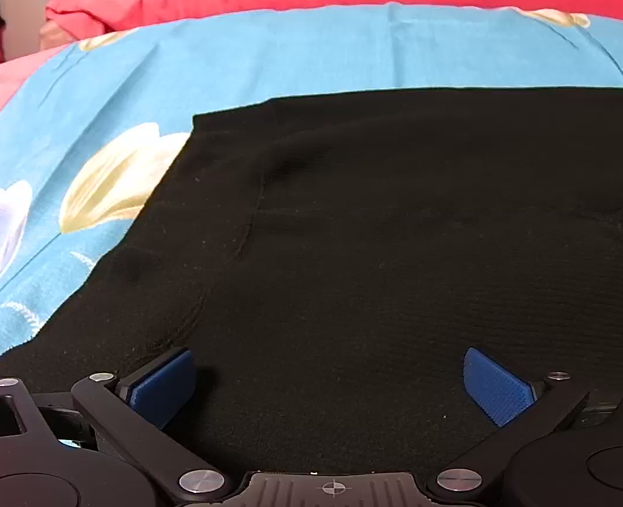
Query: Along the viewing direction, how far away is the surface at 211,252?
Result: 20.5 cm
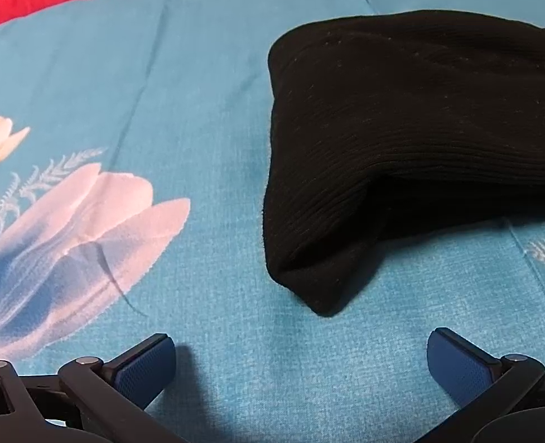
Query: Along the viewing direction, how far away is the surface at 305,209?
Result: 14.1 cm
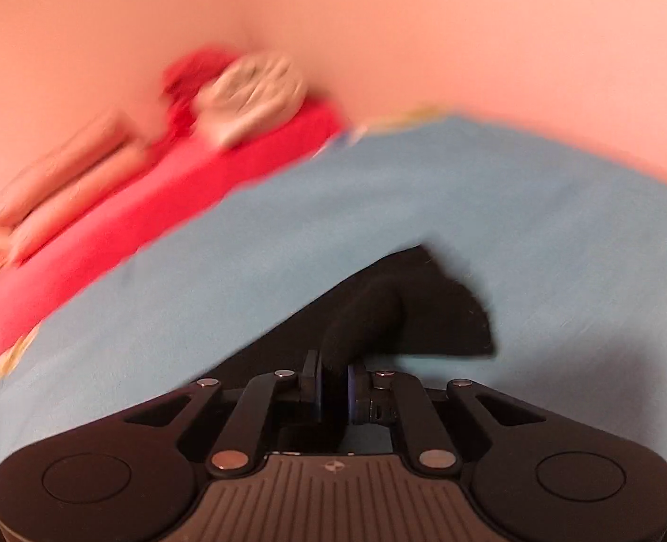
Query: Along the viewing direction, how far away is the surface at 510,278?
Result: 17.4 cm
